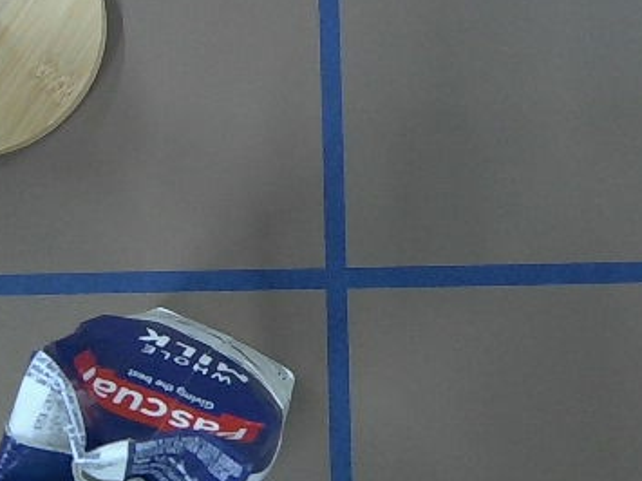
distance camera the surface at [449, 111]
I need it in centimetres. Around 40.4 centimetres.
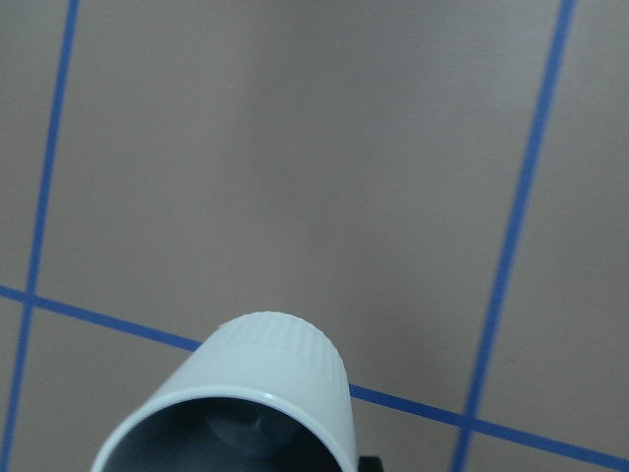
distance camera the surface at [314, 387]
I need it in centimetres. Around 14.2 centimetres.
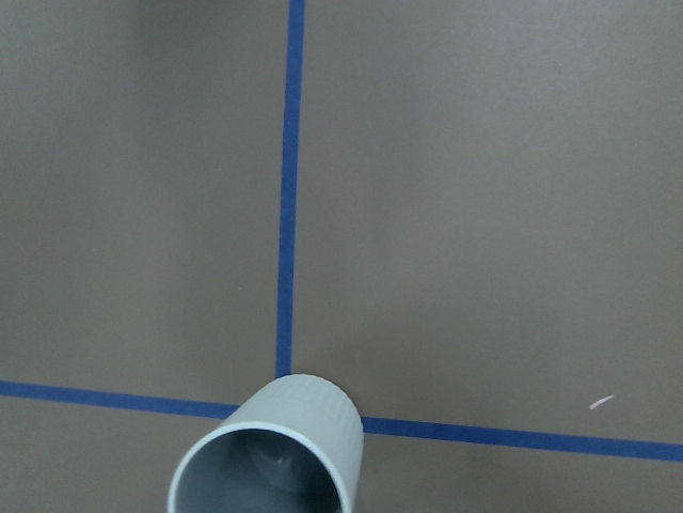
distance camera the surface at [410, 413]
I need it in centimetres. Around 29.9 centimetres.
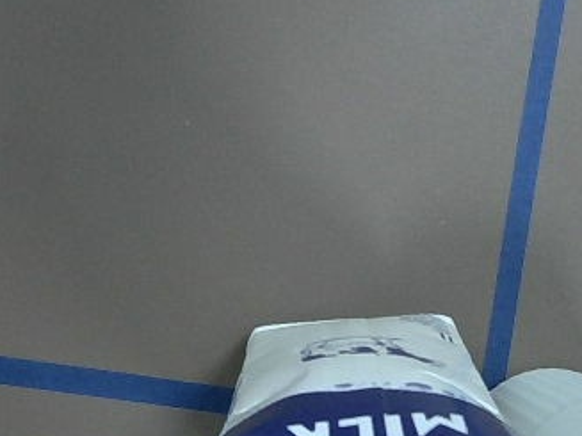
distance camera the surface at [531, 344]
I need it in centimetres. Around 31.9 centimetres.
